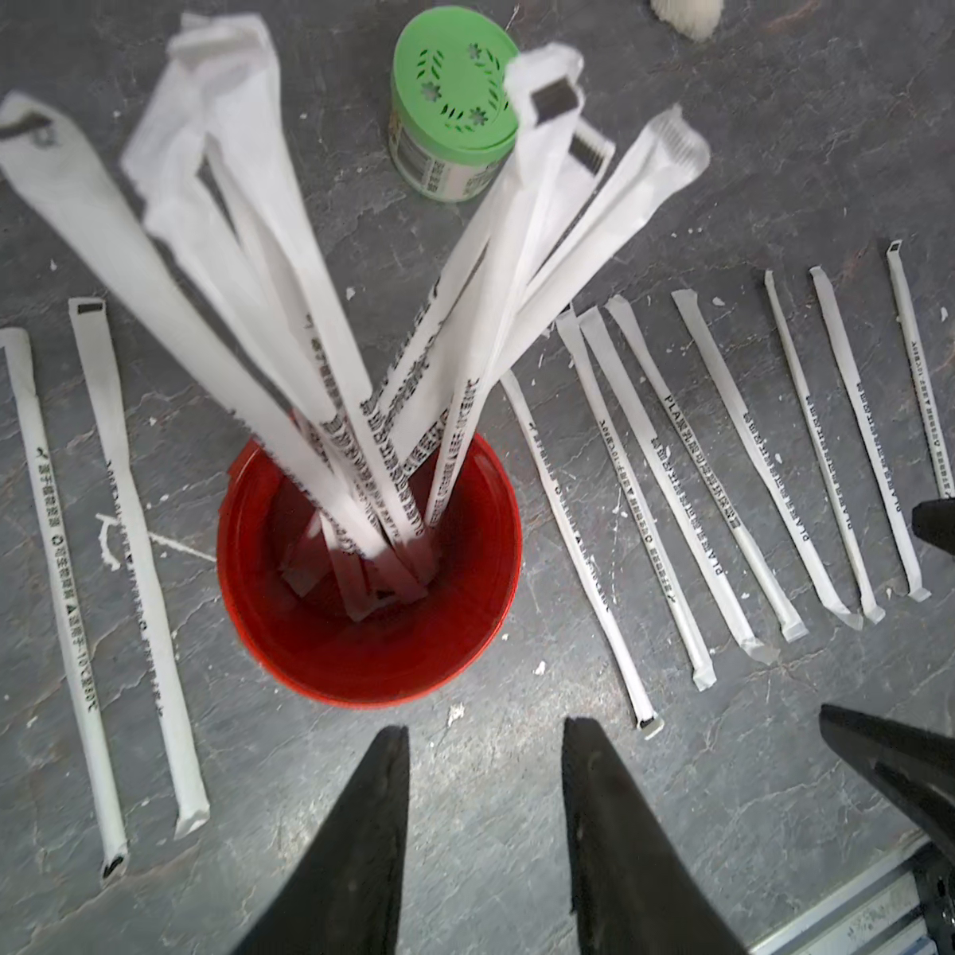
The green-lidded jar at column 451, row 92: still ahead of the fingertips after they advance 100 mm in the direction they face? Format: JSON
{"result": true}
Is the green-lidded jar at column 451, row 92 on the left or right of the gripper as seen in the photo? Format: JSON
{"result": "left"}
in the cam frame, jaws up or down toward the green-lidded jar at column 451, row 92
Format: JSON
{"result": "up"}
